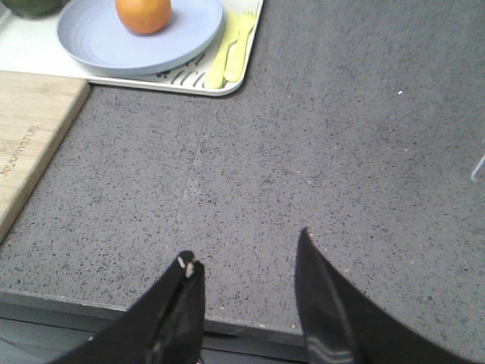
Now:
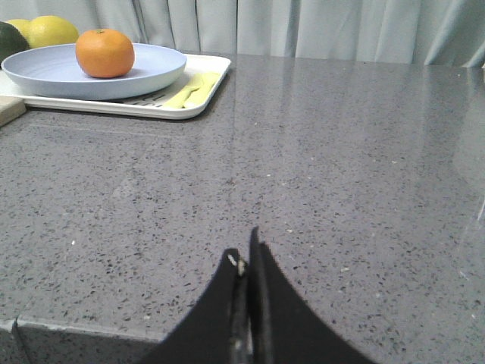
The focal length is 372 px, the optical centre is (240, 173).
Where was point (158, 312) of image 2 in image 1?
[227, 303]
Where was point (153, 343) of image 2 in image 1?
[227, 324]
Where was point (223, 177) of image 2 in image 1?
[262, 174]
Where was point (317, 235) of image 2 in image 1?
[331, 238]
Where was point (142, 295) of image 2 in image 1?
[217, 291]
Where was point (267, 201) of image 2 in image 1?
[296, 202]
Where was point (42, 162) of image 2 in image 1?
[124, 160]
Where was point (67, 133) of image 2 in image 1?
[132, 120]
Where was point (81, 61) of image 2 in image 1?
[123, 20]
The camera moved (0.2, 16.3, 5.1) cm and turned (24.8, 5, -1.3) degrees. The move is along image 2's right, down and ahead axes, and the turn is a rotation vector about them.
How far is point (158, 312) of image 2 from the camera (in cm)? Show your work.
In image 1: (227, 303)
Lens distortion: small
Corrected for the turn = (227, 303) rotated by (-24.8, -5, 1.3) degrees = (178, 535)
Shift in y = 535 - 312 = 223 px
Pixels from centre = 535 - 173 = 362 px
Depth = (focal length * move down - pixels from centre * move ahead) / shift = (372 * 16.3 - 362 * 5.1) / 223 = (6063.6 - 1846.2) / 223 = 4217.4 / 223 = 18.9 cm
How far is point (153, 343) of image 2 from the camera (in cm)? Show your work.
In image 1: (227, 324)
Lens distortion: small
Corrected for the turn = (227, 324) rotated by (-24.8, -5, 1.3) degrees = (176, 572)
Shift in y = 572 - 343 = 229 px
Pixels from centre = 572 - 173 = 399 px
Depth = (focal length * move down - pixels from centre * move ahead) / shift = (372 * 16.3 - 399 * 5.1) / 229 = (6063.6 - 2034.9) / 229 = 4028.7 / 229 = 17.6 cm
